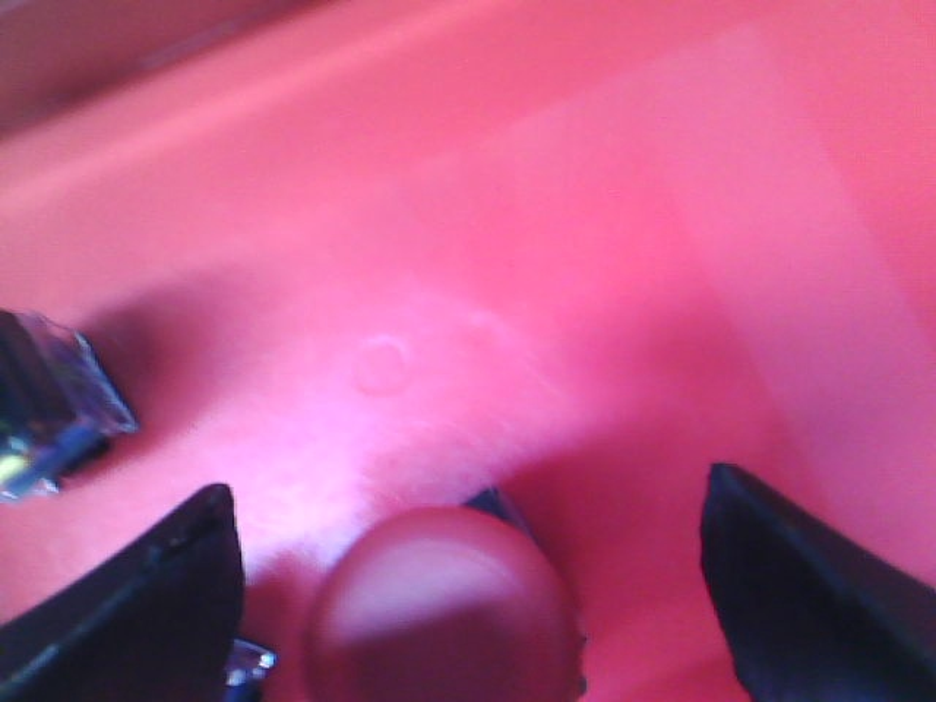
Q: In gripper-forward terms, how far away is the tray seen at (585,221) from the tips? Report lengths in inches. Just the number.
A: 3.2
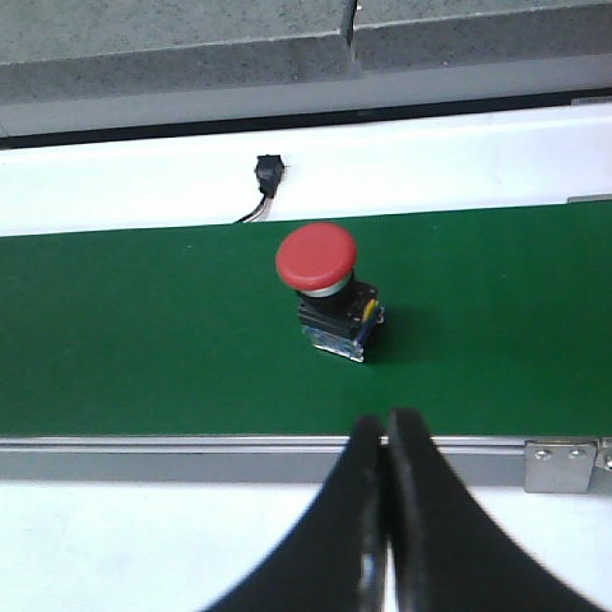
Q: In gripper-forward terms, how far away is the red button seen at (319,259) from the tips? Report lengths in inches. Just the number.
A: 6.8
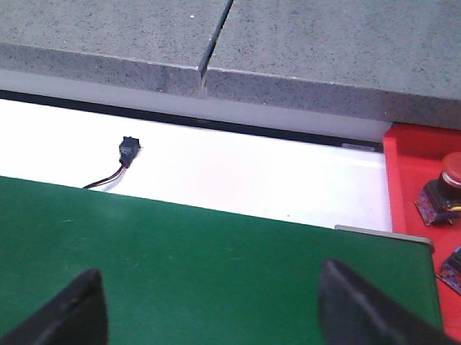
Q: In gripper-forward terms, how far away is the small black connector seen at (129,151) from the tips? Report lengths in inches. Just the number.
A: 14.1
